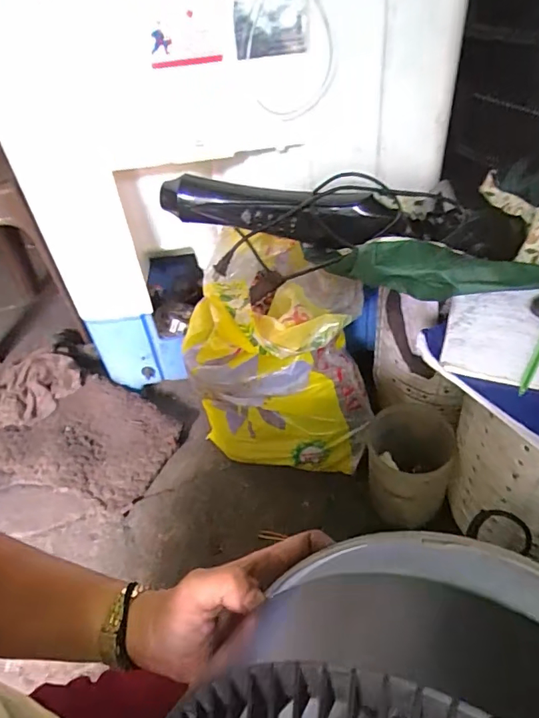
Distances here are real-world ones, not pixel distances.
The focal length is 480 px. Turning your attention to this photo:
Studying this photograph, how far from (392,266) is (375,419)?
32.3 cm

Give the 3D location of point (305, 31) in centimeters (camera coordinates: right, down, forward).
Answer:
(4.7, -42.4, 61.3)

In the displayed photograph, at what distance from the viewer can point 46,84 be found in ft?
2.245

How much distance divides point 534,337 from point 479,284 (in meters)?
0.098

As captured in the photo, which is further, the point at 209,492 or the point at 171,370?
the point at 171,370

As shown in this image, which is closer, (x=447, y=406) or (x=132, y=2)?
(x=132, y=2)

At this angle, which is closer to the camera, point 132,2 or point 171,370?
point 132,2

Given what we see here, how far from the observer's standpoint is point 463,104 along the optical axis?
0.772 metres

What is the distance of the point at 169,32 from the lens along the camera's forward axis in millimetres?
581

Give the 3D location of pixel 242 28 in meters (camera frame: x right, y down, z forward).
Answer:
(-0.033, -0.414, 0.595)

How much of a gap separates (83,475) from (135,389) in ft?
0.742

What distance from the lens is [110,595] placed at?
1.096ft

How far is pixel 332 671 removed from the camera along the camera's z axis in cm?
17.7

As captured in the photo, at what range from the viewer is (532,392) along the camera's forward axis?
46.7 cm

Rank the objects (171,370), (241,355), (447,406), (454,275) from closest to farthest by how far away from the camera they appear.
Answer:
(454,275) → (241,355) → (447,406) → (171,370)

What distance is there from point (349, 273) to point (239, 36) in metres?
0.337

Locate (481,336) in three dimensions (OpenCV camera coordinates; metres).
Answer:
(0.235, -0.025, 0.522)

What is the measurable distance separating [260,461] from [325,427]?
14.3 centimetres

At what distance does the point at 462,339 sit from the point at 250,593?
1.187 feet

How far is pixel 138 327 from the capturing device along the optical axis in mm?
960

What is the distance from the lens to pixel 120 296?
35.83 inches

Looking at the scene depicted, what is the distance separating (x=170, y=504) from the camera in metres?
0.889

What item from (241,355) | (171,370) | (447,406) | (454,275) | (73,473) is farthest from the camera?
(171,370)
